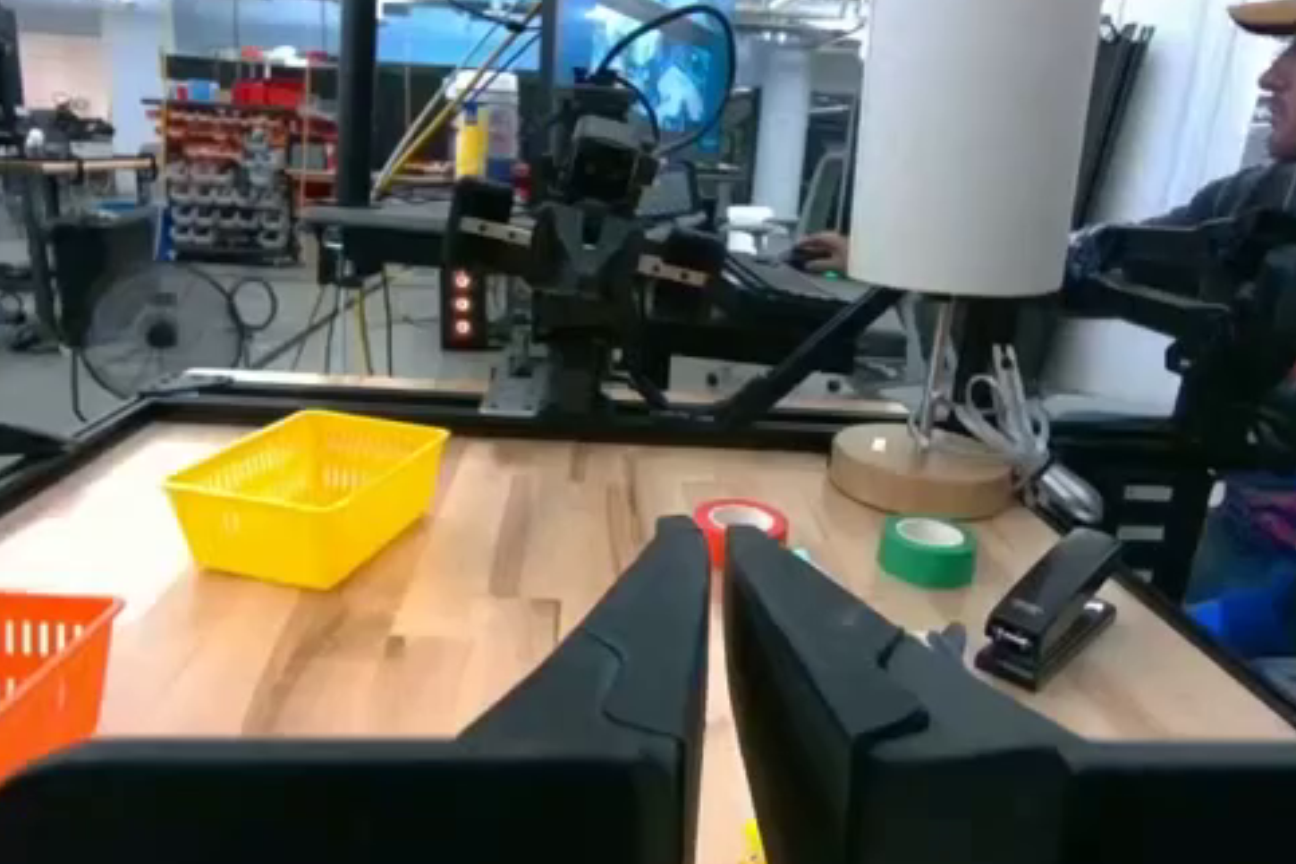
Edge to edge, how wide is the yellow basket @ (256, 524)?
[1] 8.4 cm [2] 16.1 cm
2
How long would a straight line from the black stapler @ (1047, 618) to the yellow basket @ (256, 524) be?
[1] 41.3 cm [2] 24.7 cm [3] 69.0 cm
1
